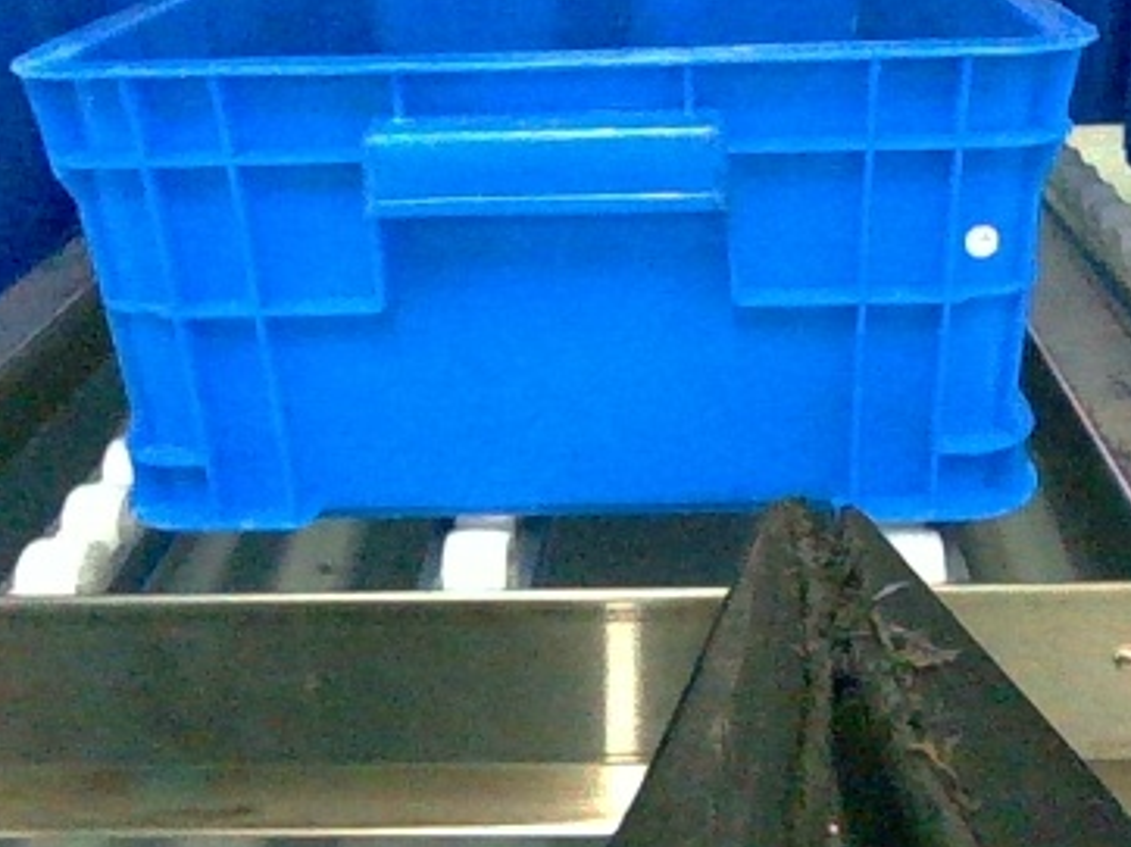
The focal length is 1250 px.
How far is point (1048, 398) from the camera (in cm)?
48.1
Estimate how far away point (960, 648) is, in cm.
8.6
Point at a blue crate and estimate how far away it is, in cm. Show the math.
Position in the image: (635, 226)
Edge pixels: (85, 217), (1034, 202)
Apparent size = sqrt((1034 - 85)^2 + (217 - 202)^2) = 949 px
Physical size: about 28.7 cm
Depth = focal length * physical size / apparent size = 1250 * 28.7 / 949 = 37.8 cm
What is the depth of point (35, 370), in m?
0.53
